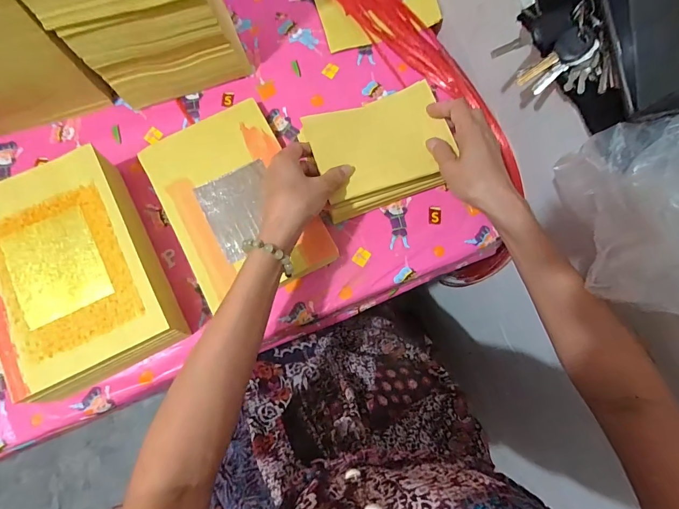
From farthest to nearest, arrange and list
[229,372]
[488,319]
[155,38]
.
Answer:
1. [488,319]
2. [155,38]
3. [229,372]

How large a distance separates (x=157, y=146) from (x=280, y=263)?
0.837ft

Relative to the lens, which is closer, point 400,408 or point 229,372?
point 229,372

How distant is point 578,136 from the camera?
368 mm

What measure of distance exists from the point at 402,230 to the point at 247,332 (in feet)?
0.78

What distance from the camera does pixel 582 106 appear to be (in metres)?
0.35

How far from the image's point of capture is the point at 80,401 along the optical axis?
1.358 feet

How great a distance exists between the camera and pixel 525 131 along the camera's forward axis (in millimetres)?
441

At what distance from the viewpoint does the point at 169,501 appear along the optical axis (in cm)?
25.2

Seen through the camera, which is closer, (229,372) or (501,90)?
(229,372)

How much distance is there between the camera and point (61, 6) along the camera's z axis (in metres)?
0.36

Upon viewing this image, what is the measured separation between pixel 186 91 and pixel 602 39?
0.47 metres

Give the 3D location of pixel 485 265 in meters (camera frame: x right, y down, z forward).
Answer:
(0.254, 0.019, 0.644)

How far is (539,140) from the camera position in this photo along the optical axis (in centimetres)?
42.5

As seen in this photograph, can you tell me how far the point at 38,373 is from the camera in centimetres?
36.7

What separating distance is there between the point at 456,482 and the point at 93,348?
13.88 inches

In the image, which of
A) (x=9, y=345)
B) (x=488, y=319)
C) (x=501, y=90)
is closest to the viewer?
(x=9, y=345)

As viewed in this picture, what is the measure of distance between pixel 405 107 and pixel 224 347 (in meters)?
0.34

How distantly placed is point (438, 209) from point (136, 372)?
411 millimetres

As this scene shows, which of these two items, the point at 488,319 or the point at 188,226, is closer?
the point at 188,226

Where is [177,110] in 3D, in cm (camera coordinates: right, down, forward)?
(-21.4, -19.0, 49.0)

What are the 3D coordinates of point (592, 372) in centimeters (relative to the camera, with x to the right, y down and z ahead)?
(23.0, 10.7, 33.7)

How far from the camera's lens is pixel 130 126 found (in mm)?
484
